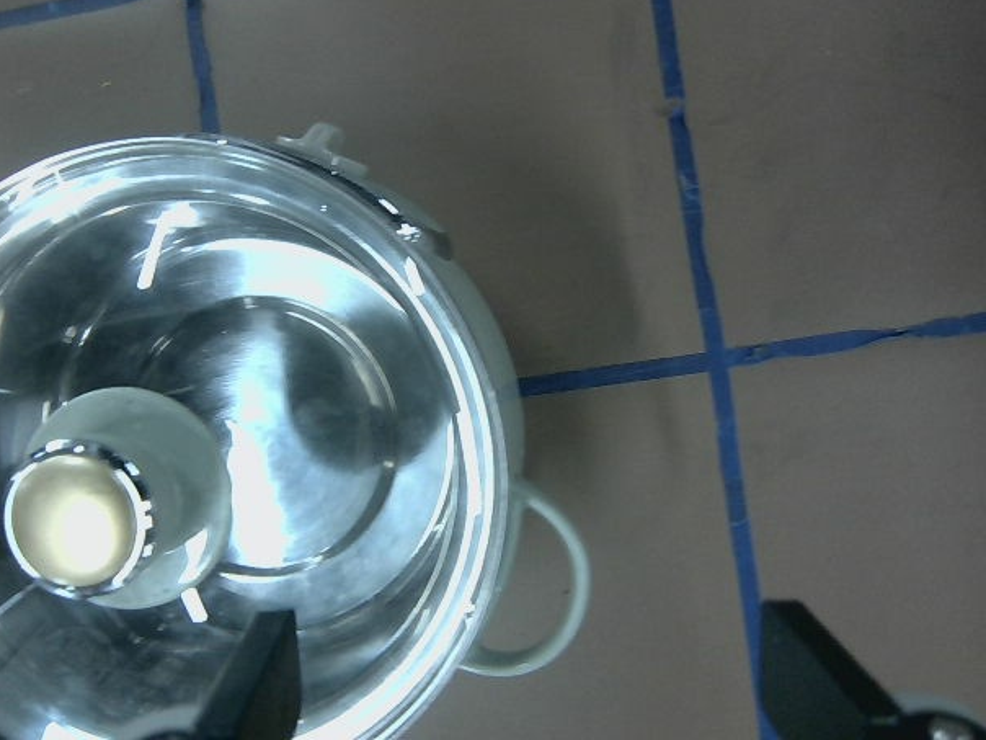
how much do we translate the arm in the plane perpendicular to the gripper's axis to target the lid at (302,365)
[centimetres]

left 9.0 cm / up 3.3 cm

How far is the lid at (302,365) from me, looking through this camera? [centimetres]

35.4 cm

